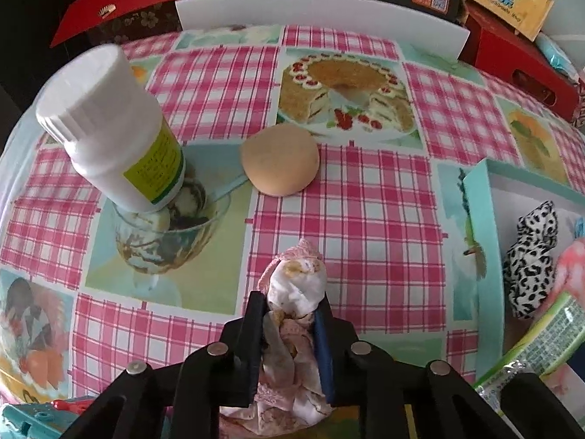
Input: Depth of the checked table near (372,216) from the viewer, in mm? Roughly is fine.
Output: 158 millimeters
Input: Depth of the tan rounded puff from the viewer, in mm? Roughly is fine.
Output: 157 millimeters
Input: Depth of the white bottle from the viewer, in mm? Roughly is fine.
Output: 92 millimeters
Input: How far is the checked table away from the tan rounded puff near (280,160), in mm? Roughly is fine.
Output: 66 millimeters
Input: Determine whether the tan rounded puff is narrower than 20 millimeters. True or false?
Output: False
